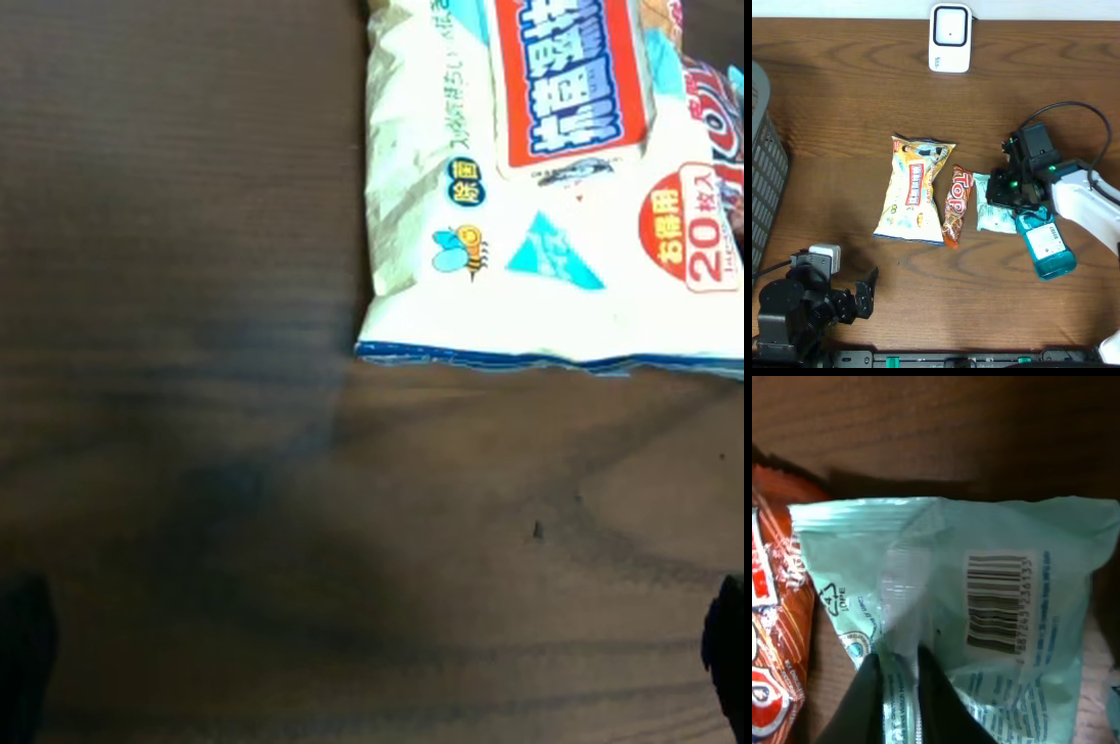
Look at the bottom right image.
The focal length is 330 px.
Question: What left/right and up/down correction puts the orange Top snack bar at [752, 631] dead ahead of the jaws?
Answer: Left 1.9in, up 0.0in

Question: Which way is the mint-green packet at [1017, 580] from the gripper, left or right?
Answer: Right

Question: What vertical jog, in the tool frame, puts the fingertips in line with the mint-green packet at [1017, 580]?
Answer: Up 1.3in

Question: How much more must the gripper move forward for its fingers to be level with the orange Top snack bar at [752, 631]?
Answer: ~0.8in

